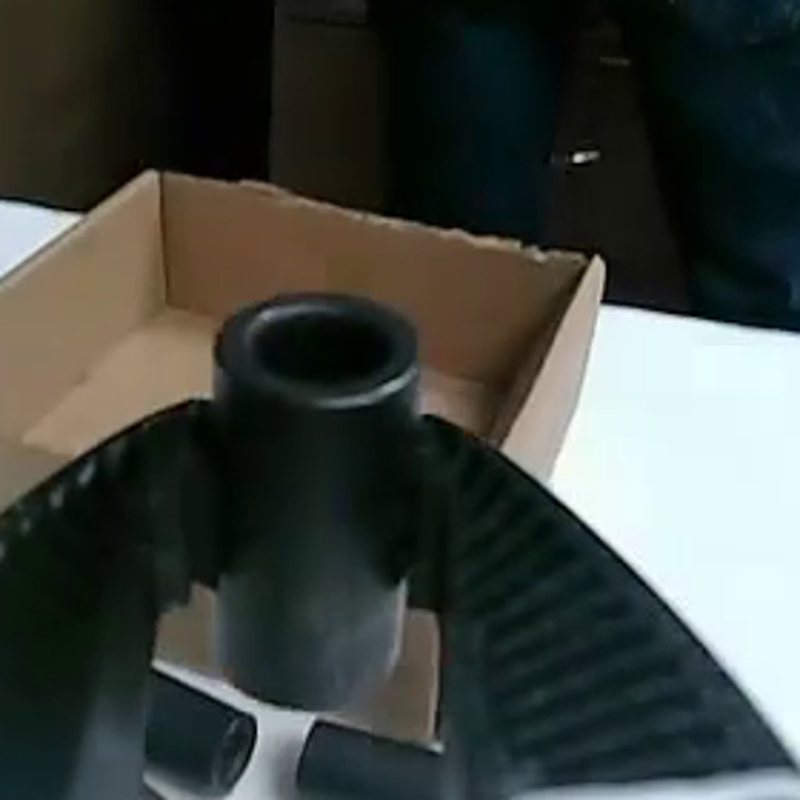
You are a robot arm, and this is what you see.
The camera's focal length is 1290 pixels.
Q: Can I get the width of the sleeve at column 318, row 495 (m)? Roughly is fine.
A: about 0.02 m
Q: how big is the sleeve at column 318, row 495 lengthwise
[m] Roughly is fine.
A: about 0.04 m
